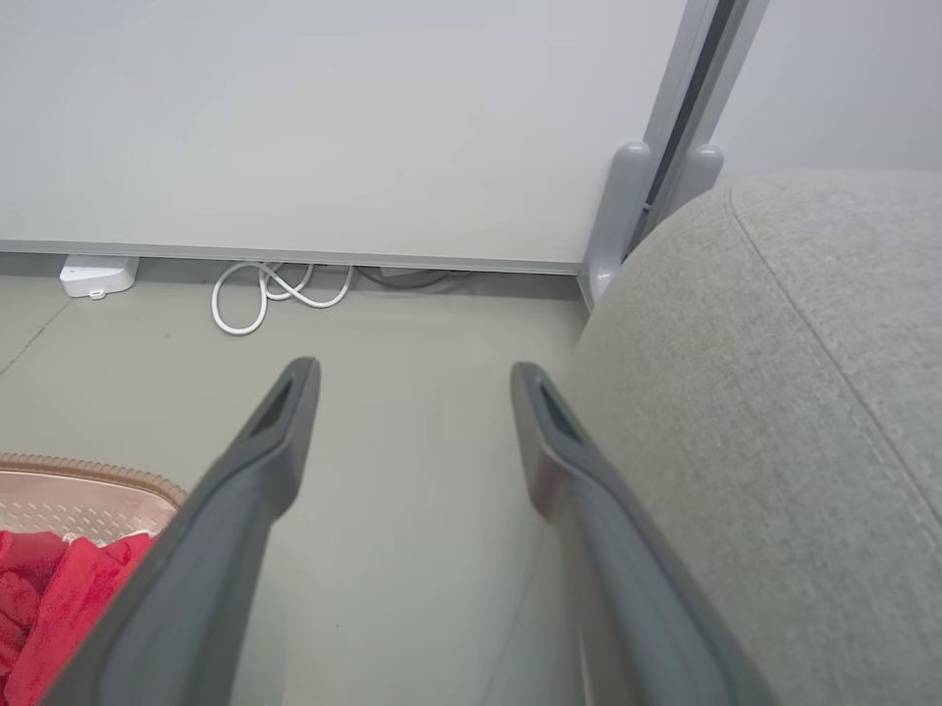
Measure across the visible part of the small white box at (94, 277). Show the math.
Physical span ≈ 10.2 cm
Opposite edges: (59, 276), (134, 279)
Span in pixels = √((134 − 59)² + (279 − 276)²) = 75 px
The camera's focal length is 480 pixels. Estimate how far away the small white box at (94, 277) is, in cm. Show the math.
Depth = focal length × physical span / span in pixels = 480 × 10.2 / 75 = 65.3 cm
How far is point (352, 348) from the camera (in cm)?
63.3
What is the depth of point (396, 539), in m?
0.46
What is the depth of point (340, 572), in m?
0.43
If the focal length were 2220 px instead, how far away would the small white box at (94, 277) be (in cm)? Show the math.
Depth = focal length × physical span / span in pixels = 2220 × 10.2 / 75 = 301.9 cm
